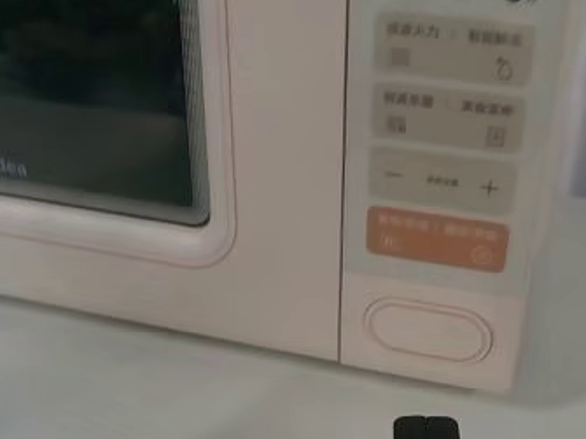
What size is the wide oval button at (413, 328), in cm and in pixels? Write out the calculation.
Real size ≈ 5.8 cm
Endpoints: (364, 321), (492, 340)
Apparent size = √((492 - 364)² + (340 - 321)²) = 129 px
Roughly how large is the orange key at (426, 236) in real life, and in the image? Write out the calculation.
Real size ≈ 5.7 cm
Endpoints: (369, 228), (505, 249)
Apparent size = √((505 - 369)² + (249 - 228)²) = 138 px
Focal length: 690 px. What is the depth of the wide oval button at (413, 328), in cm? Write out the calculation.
Distance from the camera = focal length × real size / apparent size = 690 × 5.8 / 129 = 31.0 cm
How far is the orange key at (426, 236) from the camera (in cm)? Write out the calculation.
Distance from the camera = focal length × real size / apparent size = 690 × 5.7 / 138 = 28.5 cm
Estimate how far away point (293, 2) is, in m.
0.261
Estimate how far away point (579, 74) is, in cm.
58.9
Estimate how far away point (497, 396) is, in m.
0.333
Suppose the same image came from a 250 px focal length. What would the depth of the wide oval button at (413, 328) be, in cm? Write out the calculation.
Distance from the camera = focal length × real size / apparent size = 250 × 5.8 / 129 = 11.2 cm
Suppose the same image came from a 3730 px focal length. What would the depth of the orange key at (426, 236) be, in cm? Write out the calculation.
Distance from the camera = focal length × real size / apparent size = 3730 × 5.7 / 138 = 154.1 cm
